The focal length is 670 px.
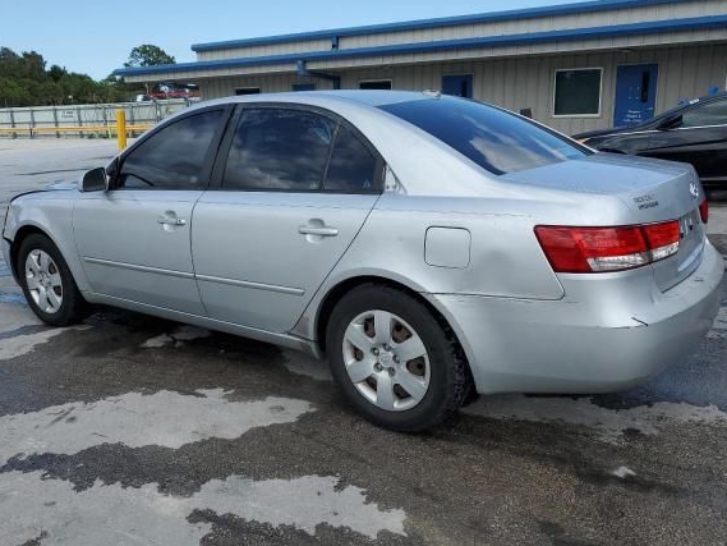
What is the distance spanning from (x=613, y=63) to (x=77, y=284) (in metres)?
13.1

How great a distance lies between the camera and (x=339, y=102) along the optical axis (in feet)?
11.0

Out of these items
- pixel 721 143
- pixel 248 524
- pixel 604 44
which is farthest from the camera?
pixel 604 44

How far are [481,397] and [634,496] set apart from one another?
1037mm

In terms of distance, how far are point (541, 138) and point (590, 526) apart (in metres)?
2.04

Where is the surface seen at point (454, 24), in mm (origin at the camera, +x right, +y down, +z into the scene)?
(2259, -6175, 16590)

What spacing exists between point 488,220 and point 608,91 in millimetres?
13268

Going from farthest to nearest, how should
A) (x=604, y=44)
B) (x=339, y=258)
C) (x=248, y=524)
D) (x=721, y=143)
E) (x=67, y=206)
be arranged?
(x=604, y=44)
(x=721, y=143)
(x=67, y=206)
(x=339, y=258)
(x=248, y=524)

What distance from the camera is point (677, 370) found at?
12.5ft

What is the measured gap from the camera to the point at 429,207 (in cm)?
284

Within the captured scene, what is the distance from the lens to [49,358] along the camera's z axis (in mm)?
4229

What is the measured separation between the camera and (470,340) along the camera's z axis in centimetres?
280

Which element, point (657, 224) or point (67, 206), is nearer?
point (657, 224)

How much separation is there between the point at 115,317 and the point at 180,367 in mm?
1303

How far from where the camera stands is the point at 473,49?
15.1 m

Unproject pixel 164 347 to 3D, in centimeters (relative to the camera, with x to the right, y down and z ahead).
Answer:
(-132, 49, 443)

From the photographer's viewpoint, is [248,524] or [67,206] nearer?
[248,524]

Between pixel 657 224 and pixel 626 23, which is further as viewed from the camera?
pixel 626 23

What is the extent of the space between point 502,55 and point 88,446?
44.8 feet

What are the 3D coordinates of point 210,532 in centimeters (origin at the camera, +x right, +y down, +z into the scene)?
(-56, 95, 245)

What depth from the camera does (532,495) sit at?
2.66m

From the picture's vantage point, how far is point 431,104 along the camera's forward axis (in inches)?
141

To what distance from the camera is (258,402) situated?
3556mm
